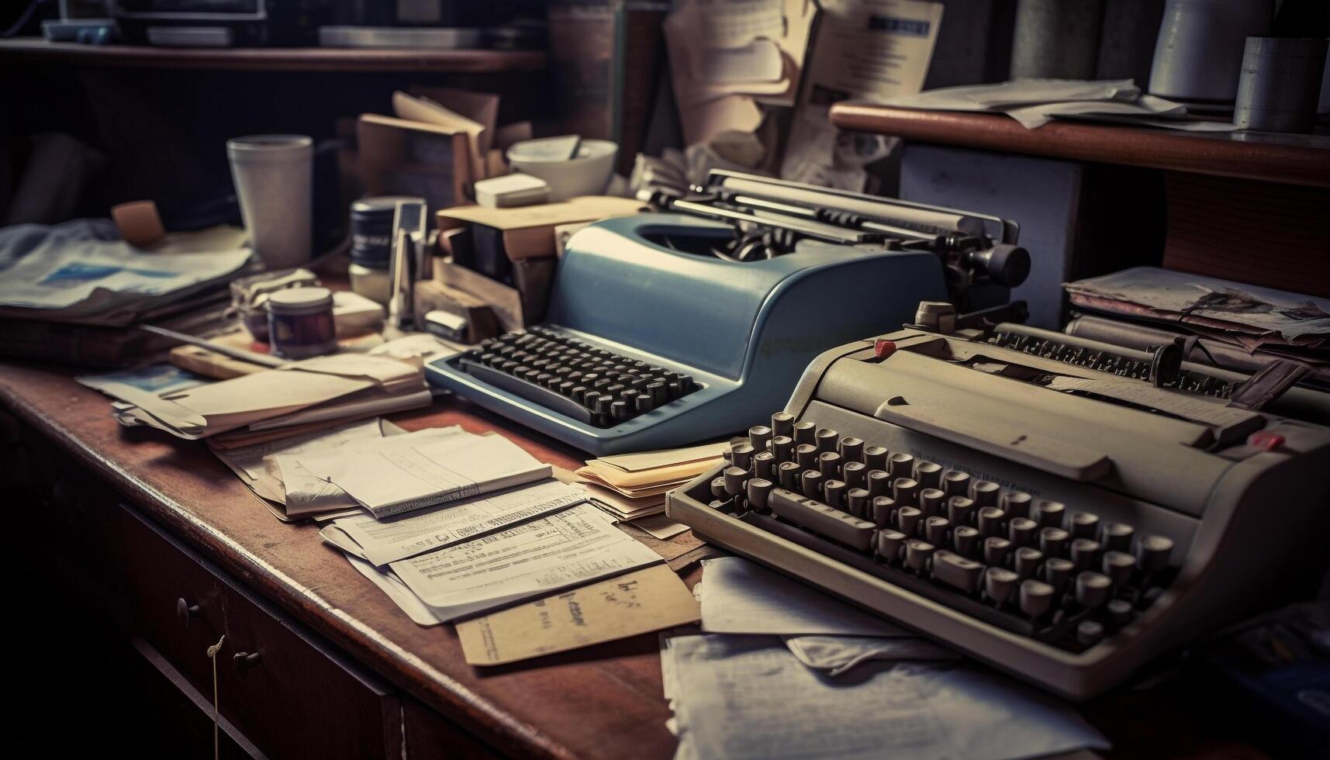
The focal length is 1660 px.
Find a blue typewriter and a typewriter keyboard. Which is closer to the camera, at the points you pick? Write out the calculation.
Blue typewriter: at (725, 310), depth ≈ 122.7 cm
Typewriter keyboard: at (946, 531), depth ≈ 95.0 cm
Comparison: 95.0 < 122.7
Answer: typewriter keyboard
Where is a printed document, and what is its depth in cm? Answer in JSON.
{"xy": [523, 563], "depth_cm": 103.2}
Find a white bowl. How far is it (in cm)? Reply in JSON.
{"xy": [571, 169], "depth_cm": 157.7}
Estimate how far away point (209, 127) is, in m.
1.87
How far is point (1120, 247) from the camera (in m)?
1.32
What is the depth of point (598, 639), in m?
0.96
